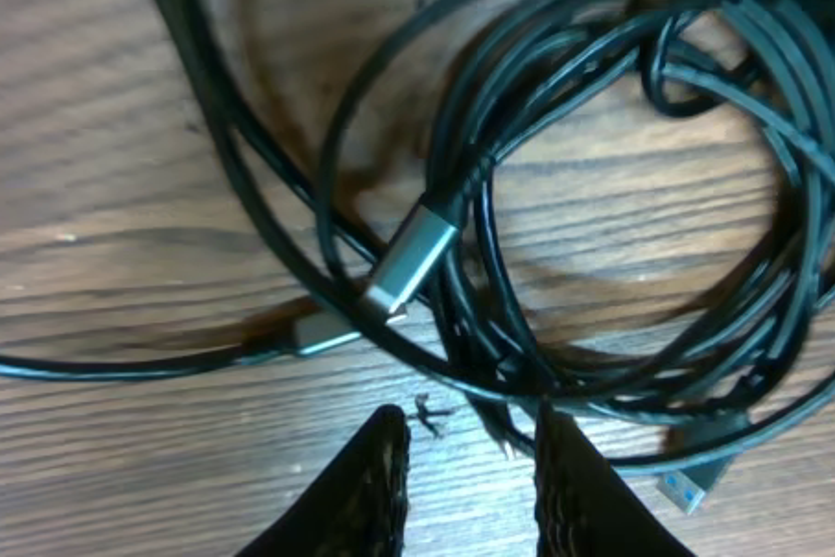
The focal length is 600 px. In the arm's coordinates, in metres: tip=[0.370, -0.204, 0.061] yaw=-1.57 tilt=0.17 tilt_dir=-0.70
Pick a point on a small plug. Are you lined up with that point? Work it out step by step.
Small plug: at (684, 484)
Where the gripper would land: (450, 295)
Gap right in the picture ≈ 0.071 m
Gap up in the picture ≈ -0.068 m
Picture right, in the arm's axes = (cos(yaw), sin(yaw)) = (cos(-1.57), sin(-1.57)) = (0.001, -1.000)
Picture up, in the arm's axes = (-sin(yaw), cos(yaw)) = (1.000, 0.001)
Move = gap right · picture right + gap up · picture up = 0.071 · (0.001, -1.000) + (-0.068) · (1.000, 0.001) = (-0.068, -0.071) m
New position = tip + move = (0.370, -0.204) + (-0.068, -0.071) = (0.302, -0.275) m
Distance to move = √((-0.068)² + (-0.071)²) = 0.098 m
Lined up (within 0.02 m)? 0.098 ≥ 0.02, so no
